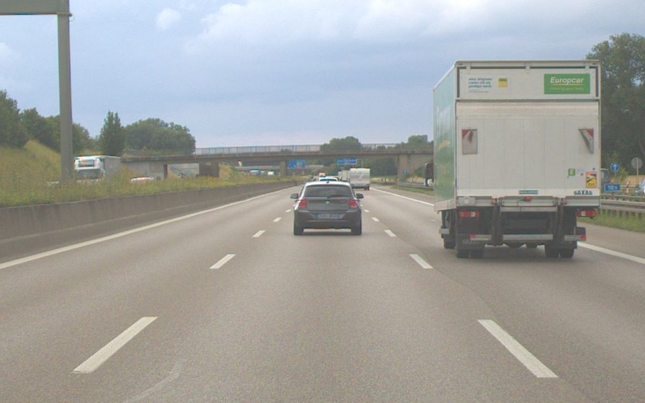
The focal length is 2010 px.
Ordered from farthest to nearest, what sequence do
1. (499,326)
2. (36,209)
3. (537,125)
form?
(36,209)
(537,125)
(499,326)

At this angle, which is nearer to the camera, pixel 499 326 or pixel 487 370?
pixel 487 370

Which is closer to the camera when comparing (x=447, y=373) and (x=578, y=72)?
(x=447, y=373)

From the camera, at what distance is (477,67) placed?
3359 centimetres

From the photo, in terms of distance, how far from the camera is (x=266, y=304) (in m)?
23.4

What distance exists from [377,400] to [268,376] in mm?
1683

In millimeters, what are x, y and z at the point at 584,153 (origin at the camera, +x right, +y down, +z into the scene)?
(4393, -798, 33634)

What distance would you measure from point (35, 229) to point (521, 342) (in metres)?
23.8

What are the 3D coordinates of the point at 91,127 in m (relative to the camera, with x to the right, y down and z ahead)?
(-7.51, -2.40, 65.52)

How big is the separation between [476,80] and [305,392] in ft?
65.9

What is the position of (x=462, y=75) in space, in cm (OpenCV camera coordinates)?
(263, -236, 3798)

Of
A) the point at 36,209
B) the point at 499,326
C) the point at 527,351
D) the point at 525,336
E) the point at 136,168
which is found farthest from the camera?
the point at 136,168

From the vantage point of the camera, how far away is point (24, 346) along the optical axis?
17.5 metres

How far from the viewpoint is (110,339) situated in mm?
18329

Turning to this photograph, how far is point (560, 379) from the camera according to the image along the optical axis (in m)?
14.9

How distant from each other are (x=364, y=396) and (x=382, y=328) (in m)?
5.93

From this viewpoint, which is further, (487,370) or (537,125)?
(537,125)

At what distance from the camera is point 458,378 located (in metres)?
14.9

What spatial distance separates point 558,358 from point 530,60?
17.6m

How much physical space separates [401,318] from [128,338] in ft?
12.1

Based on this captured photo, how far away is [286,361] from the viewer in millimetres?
16227

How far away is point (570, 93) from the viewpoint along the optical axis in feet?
111

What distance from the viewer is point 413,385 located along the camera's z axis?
571 inches
